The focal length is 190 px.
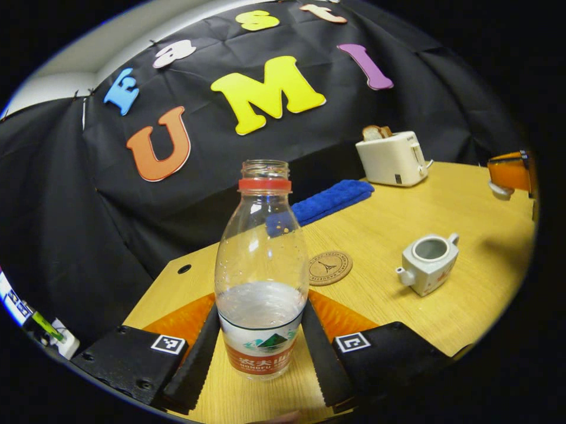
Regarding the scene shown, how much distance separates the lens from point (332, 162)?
23.74 inches

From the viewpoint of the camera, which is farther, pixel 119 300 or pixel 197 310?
pixel 119 300

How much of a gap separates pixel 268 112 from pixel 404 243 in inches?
22.24

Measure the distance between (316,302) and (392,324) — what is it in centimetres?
5.7

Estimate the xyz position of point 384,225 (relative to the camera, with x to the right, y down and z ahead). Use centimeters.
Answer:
(21.0, 3.0, 35.0)

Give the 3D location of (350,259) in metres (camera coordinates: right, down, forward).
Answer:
(0.113, 0.089, 0.290)

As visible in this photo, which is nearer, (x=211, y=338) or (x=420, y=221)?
(x=211, y=338)

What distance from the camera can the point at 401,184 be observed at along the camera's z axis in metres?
0.45

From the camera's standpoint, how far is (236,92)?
51.2cm

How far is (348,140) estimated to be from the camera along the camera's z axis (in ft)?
1.89

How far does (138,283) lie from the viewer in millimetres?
551

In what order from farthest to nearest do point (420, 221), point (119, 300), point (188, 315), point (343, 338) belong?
point (119, 300) > point (420, 221) > point (188, 315) > point (343, 338)

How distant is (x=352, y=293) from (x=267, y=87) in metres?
0.69

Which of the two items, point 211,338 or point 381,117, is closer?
point 211,338

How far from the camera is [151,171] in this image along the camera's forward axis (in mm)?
551

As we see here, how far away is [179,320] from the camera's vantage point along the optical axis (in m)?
0.08

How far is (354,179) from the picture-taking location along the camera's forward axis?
63.7 centimetres

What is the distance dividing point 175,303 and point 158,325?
32.7 cm

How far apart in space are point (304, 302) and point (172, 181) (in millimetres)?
641

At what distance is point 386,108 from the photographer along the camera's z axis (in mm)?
530

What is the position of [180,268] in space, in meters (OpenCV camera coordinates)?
(-0.321, 0.203, 0.506)

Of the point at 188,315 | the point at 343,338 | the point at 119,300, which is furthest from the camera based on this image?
the point at 119,300

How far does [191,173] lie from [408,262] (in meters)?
0.64
